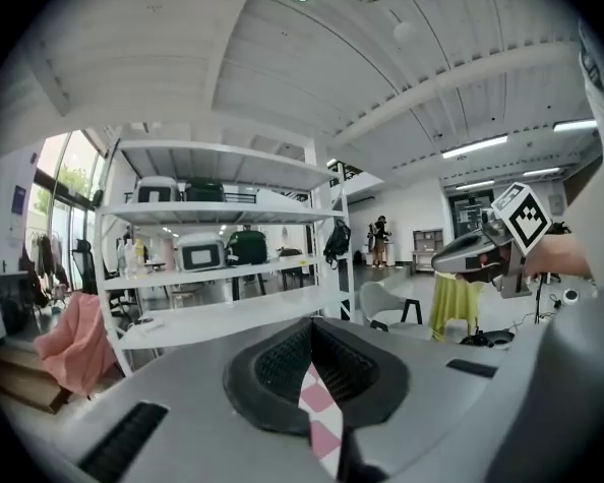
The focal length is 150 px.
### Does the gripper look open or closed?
Closed or nearly closed

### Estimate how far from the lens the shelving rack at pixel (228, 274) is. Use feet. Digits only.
3.0

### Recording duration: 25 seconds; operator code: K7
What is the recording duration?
25 seconds

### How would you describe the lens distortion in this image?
Strong fisheye distortion with dark corners

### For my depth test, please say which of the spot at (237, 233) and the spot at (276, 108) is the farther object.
spot at (276, 108)

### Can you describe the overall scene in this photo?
A fisheye view shows a bright indoor space with a high white ceiling and a large white shelving unit holding cases and bags. A pink cloth is draped over something on the left, and a chair and a yellow-green cloth are on the right. A second device with a black-and-white square marker is held up by an arm on the right side.

